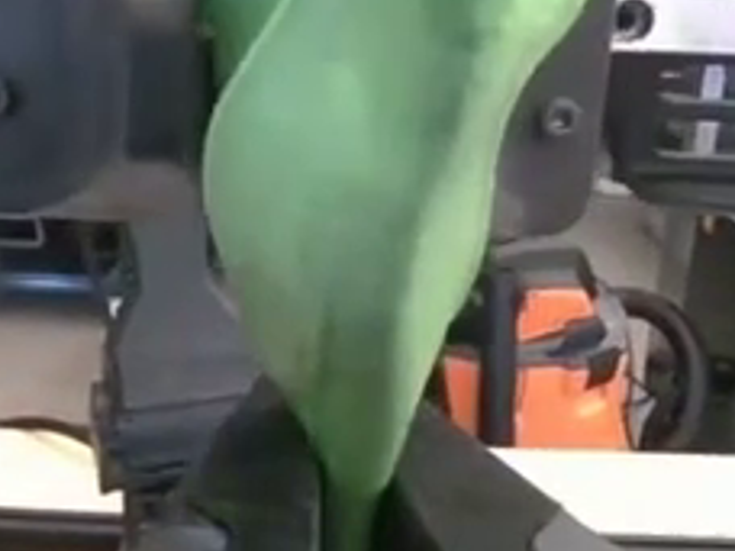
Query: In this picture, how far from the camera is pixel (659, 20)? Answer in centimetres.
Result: 16
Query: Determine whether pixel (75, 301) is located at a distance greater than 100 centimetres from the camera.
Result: yes
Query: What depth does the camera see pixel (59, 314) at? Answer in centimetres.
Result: 279
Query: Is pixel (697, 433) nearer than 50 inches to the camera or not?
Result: no
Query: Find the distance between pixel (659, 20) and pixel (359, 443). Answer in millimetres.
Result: 97
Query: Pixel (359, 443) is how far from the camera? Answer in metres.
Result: 0.09
